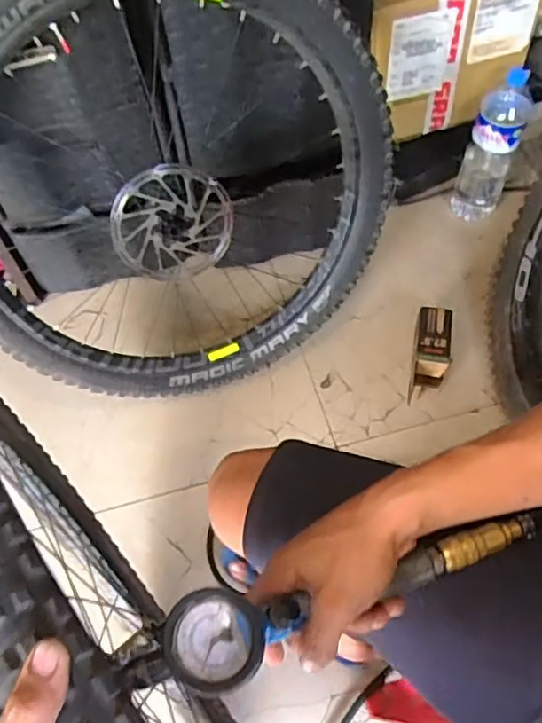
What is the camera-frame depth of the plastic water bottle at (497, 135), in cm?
118.3
